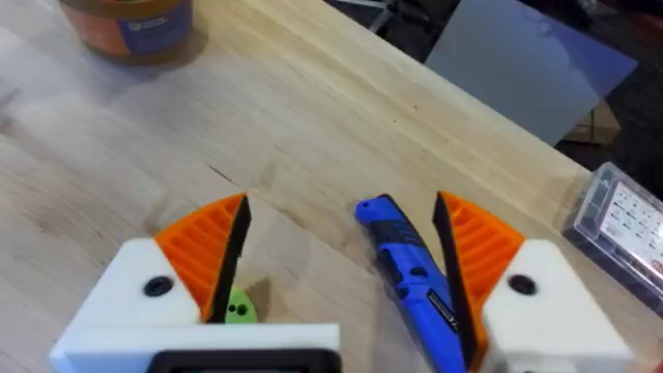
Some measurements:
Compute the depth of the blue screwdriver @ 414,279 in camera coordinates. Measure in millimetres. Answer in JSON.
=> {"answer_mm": 362}
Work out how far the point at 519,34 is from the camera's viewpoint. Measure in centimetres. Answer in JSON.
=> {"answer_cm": 127.3}
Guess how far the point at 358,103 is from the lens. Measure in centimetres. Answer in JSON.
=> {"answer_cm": 49.1}
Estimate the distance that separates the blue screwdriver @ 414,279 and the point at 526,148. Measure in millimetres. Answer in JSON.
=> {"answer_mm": 288}
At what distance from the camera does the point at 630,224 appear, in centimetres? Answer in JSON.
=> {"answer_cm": 46.4}
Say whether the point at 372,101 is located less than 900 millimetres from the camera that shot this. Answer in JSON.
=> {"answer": true}
